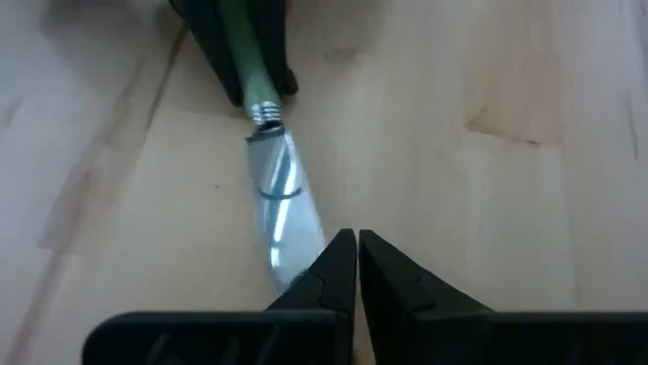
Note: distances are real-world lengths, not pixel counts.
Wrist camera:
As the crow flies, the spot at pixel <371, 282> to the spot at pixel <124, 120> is 0.119m.
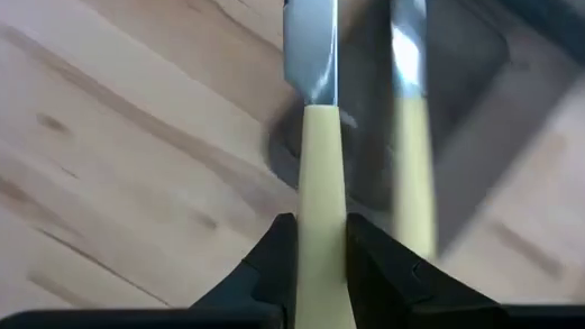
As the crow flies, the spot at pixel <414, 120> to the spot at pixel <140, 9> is 0.222m.
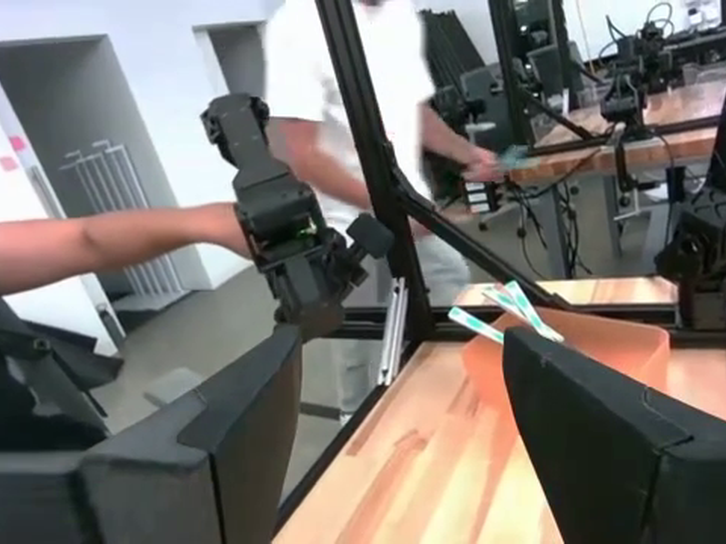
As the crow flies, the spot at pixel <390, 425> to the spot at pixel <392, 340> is 0.136m.
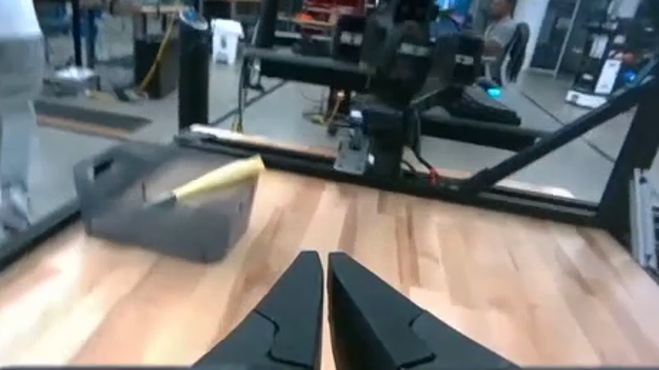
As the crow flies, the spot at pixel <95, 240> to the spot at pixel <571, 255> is 0.624m.
